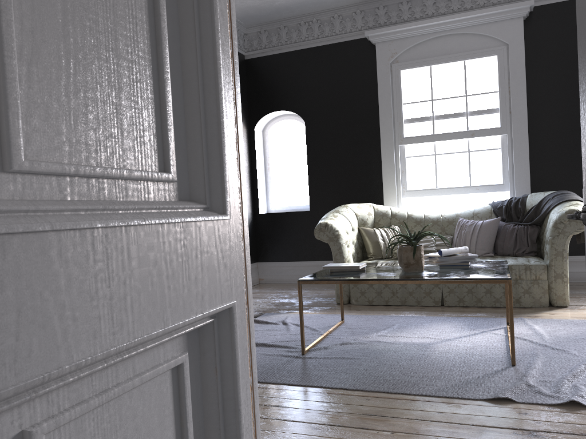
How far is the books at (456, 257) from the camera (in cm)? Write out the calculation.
Endpoints: (430, 259), (478, 256)
Real size ≈ 38.5 cm
Size in pixels = √((478 − 430)² + (259 − 256)²) = 48 px
Focal length ≈ 510 px
Distance = focal length × real size ÷ size in pixels = 510 × 38.5 ÷ 48 = 409.1 cm
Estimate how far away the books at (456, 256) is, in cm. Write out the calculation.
Endpoints: (439, 258), (478, 255)
Real size ≈ 31.1 cm
Size in pixels = √((478 − 439)² + (258 − 255)²) = 39 px
Distance = focal length × real size ÷ size in pixels = 510 × 31.1 ÷ 39 = 406.7 cm
